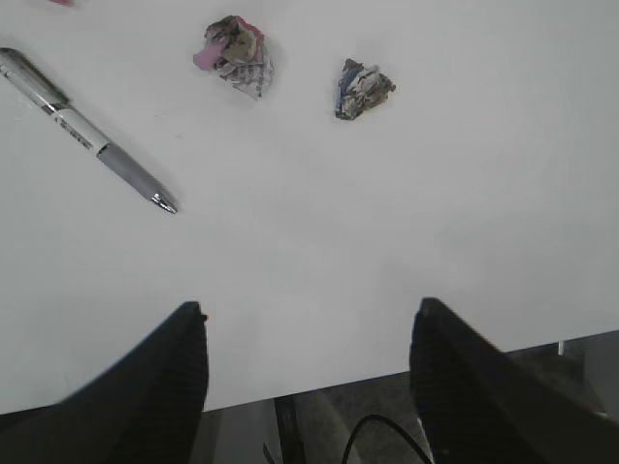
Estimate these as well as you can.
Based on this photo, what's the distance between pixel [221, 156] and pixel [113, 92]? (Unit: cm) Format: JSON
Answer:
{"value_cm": 7.4}
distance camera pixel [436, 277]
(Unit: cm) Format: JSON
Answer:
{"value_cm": 31.6}
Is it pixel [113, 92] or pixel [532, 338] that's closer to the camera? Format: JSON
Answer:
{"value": "pixel [113, 92]"}
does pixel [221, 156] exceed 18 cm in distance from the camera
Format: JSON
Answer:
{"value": true}
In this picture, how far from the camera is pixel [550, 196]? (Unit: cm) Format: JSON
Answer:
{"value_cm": 31.2}
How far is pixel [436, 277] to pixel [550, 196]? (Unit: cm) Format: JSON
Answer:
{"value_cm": 9.1}
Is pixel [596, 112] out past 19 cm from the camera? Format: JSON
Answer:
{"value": true}
